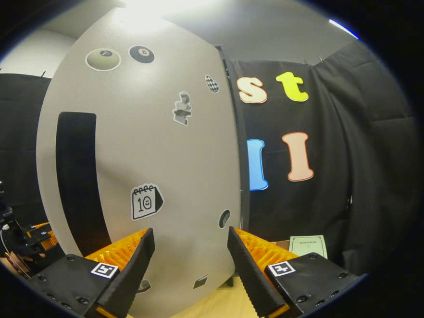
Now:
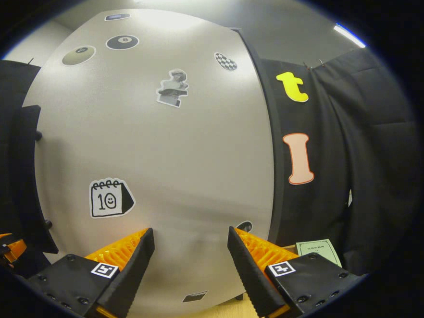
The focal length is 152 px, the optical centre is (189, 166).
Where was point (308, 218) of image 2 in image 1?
[308, 213]
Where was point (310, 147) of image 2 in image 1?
[310, 145]
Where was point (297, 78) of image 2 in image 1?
[297, 77]
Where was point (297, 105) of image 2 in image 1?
[296, 105]
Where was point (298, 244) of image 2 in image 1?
[292, 238]
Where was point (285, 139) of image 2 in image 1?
[284, 138]
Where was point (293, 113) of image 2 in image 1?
[293, 113]
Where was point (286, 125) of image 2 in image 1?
[285, 125]
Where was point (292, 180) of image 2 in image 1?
[290, 177]
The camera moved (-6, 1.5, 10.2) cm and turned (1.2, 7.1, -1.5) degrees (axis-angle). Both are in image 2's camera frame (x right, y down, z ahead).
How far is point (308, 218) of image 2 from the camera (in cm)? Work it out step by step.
Same point in image 1: (308, 213)
Lens distortion: too large to triangulate
Depth by eye ≈ 55.9 cm
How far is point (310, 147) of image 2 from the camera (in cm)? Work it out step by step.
Same point in image 1: (310, 145)
Lens distortion: too large to triangulate
Depth by eye ≈ 60.3 cm
